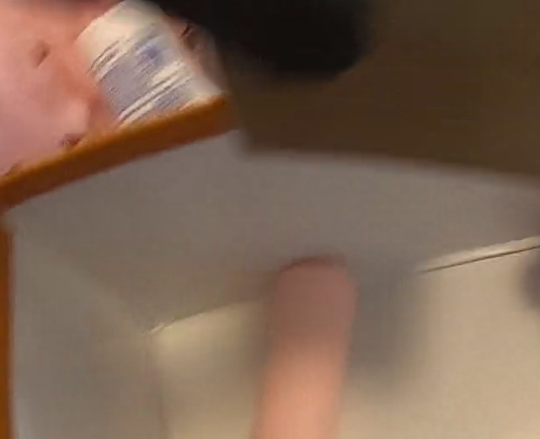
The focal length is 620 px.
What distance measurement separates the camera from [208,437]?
217mm

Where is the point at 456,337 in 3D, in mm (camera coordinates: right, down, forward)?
(66, 39, 213)

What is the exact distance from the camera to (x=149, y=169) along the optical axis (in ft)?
0.56

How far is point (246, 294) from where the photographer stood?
0.23 m

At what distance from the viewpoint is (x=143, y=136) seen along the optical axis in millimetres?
163

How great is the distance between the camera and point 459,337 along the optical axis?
212mm

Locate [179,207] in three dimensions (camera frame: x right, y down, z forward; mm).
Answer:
(-26, -4, 187)

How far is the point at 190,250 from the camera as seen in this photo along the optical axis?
0.677 ft

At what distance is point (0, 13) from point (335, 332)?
0.21 m

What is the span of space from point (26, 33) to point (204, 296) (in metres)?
0.15

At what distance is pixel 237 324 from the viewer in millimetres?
234

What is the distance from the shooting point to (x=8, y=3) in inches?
10.63

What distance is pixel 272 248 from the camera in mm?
212

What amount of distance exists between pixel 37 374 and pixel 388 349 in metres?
0.12

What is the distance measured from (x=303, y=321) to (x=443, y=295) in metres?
0.05

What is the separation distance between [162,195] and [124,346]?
65mm

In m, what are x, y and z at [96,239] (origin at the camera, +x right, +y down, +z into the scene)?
(-0.054, 0.005, 0.193)
